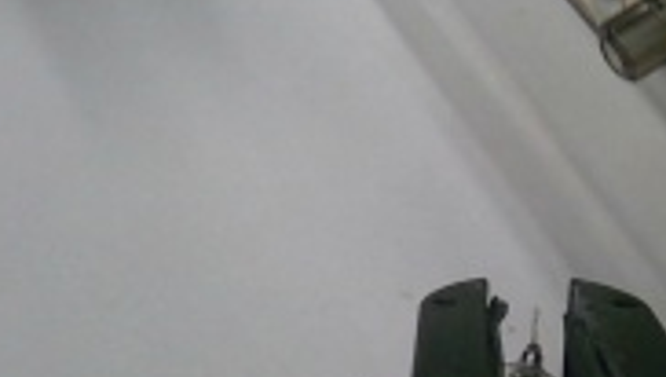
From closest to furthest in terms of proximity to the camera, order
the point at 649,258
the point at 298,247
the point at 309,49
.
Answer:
the point at 649,258
the point at 298,247
the point at 309,49

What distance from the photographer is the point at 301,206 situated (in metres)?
0.176

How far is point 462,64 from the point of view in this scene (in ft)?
0.588

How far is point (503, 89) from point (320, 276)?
5.7 cm

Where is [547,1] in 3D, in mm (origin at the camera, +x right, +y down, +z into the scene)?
(48, -42, 180)

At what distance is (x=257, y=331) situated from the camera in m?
0.166

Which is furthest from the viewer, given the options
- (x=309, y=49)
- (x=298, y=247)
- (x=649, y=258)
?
(x=309, y=49)

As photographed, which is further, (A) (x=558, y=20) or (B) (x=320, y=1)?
(B) (x=320, y=1)

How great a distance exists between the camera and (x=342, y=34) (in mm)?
192

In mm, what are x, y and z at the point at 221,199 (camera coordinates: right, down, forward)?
(-24, 3, 183)

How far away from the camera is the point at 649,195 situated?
0.502ft

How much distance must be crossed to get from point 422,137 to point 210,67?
57 mm

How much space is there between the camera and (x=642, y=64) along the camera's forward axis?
11.2 cm

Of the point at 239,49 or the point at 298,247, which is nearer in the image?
the point at 298,247

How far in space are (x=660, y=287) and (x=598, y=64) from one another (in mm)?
52

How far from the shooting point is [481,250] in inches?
6.25

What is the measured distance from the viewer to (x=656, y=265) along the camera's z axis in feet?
0.480

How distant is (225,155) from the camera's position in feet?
0.615

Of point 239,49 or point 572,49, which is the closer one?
point 572,49

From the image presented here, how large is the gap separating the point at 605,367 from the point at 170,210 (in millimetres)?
128

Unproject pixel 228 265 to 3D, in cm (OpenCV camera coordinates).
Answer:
(-2.2, 1.7, 17.5)

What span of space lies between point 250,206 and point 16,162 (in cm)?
6.3

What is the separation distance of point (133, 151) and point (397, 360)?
0.271ft
